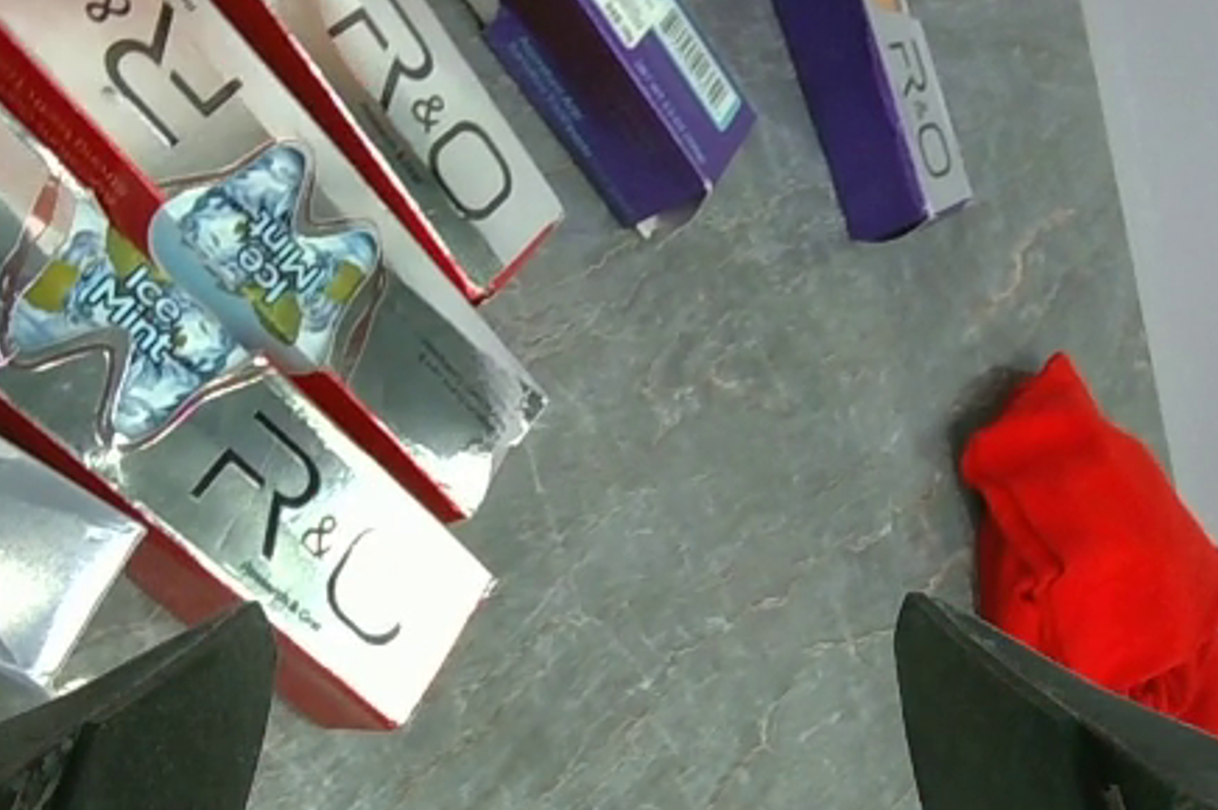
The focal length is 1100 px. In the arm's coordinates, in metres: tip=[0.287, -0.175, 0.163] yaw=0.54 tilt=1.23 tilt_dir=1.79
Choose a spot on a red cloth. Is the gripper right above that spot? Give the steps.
Red cloth: pixel (1102, 573)
Where the gripper would land: (163, 683)
Offset right in the picture ≈ 0.420 m
Offset up in the picture ≈ 0.063 m
Picture right, in the arm's axes = (cos(yaw), sin(yaw)) = (cos(0.54), sin(0.54)) = (0.858, 0.514)
Picture up, in the arm's axes = (-sin(yaw), cos(yaw)) = (-0.514, 0.858)
Move = offset right · picture right + offset up · picture up = 0.420 · (0.858, 0.514) + 0.063 · (-0.514, 0.858) = (0.328, 0.270) m
New position = tip + move = (0.287, -0.175) + (0.328, 0.270) = (0.615, 0.095) m
Length of the move = √(0.328² + 0.270²) = 0.425 m
Lined up (within 0.02 m)? 0.425 ≥ 0.02, so no
